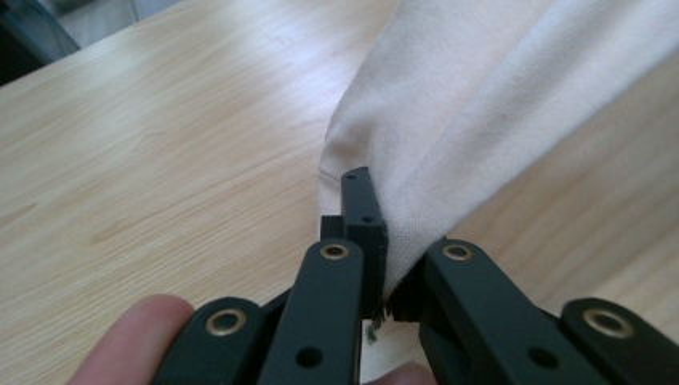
For the cloth at (482, 105) versus the surface at (542, 169), the deeper object is the surface at (542, 169).
Measured from the camera, the surface at (564, 26) is 69 millimeters away.
In this photo, of the surface at (585, 92) and the surface at (156, 175), the one closer to the camera is the surface at (585, 92).
The estimated depth of the surface at (364, 45) from the camera is 216 millimeters.
The camera's distance to the surface at (647, 312) comes out to 103 millimeters.
The picture puts the surface at (4, 270) at a depth of 180 millimeters.
